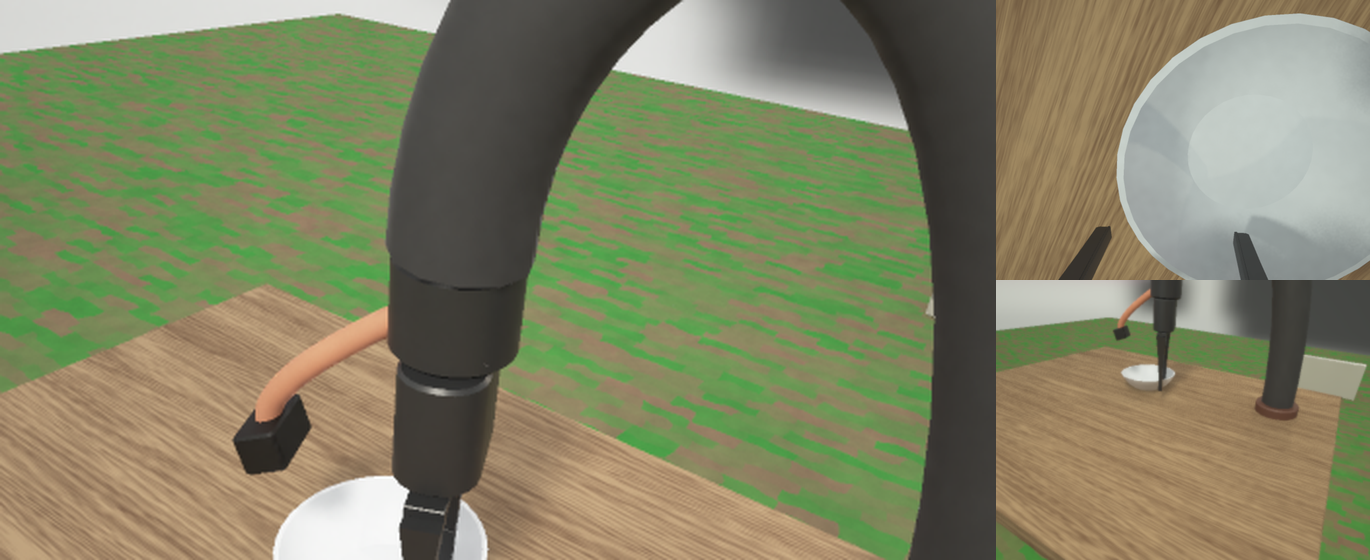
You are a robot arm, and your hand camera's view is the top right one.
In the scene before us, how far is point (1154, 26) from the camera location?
0.108 metres

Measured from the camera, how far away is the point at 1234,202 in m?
0.133

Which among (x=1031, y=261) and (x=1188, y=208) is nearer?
(x=1188, y=208)

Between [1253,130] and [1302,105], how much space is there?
0.088ft

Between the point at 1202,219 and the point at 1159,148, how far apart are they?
0.170ft

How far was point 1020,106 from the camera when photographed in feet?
0.404

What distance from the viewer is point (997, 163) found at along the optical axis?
13.5cm

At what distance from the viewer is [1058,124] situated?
12.6 cm

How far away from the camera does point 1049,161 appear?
0.438 feet

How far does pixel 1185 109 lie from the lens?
0.107 m

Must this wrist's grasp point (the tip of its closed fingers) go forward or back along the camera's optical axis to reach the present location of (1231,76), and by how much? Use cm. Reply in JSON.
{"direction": "back", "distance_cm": 1.9}

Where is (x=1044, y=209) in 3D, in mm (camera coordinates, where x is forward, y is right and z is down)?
(145, -92, 46)

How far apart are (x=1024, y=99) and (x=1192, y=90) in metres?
0.095

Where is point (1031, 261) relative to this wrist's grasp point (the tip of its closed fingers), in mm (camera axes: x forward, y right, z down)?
(39, -104, 37)

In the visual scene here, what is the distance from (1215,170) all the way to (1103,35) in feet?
0.306

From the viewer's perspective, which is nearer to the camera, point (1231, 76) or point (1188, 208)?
point (1231, 76)

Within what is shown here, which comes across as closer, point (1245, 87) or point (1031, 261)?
point (1245, 87)

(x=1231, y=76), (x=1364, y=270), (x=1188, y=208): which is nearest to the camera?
(x=1231, y=76)

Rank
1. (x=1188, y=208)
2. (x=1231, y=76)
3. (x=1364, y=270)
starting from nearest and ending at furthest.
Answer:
(x=1231, y=76), (x=1188, y=208), (x=1364, y=270)

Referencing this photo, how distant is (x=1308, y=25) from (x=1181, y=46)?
5.7cm

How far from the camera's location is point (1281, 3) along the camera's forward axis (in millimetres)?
103

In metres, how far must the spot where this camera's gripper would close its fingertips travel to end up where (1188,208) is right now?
0.017

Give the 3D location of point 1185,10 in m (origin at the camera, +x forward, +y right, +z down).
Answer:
(0.105, 0.001, -0.063)

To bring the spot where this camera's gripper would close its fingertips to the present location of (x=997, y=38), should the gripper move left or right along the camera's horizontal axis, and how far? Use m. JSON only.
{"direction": "left", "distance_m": 0.089}

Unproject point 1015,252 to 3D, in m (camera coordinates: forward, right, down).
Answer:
(0.157, -0.121, 0.081)

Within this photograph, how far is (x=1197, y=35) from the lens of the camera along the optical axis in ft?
0.355

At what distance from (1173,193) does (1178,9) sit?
9.5 cm
